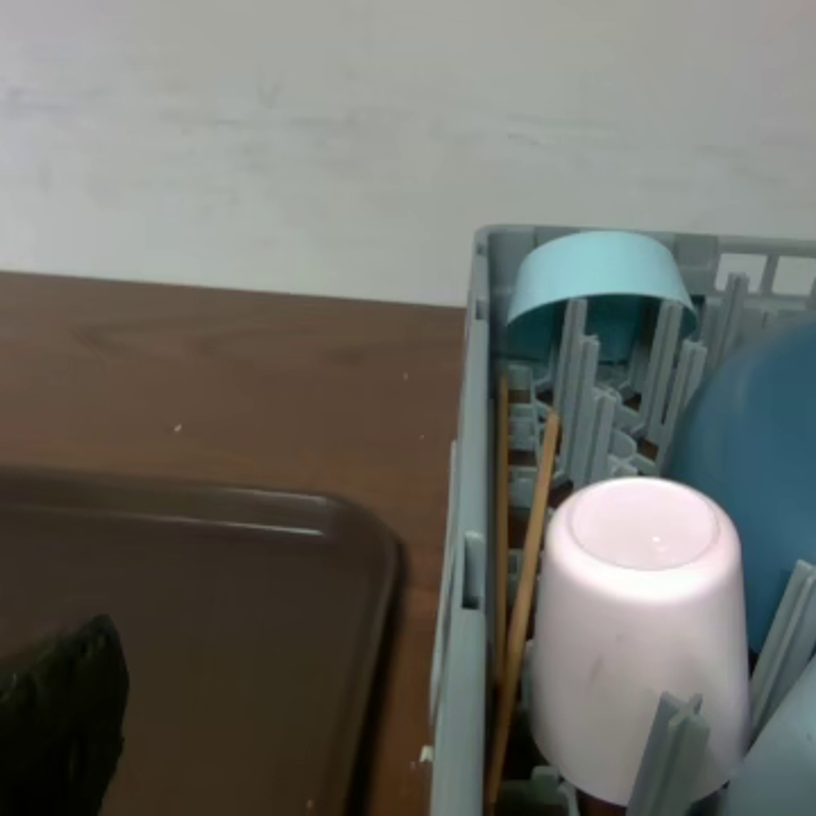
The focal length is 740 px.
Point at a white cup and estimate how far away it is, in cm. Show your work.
Position in the image: (640, 590)
Edge pixels: (640, 479), (640, 760)
Size in the image = 760 − 479 = 281 px
True size ≈ 8.2 cm
Distance = focal length × true size / size in the image = 740 × 8.2 / 281 = 21.6 cm
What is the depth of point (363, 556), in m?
0.351
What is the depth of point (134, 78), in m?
0.558
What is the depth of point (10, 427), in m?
0.434
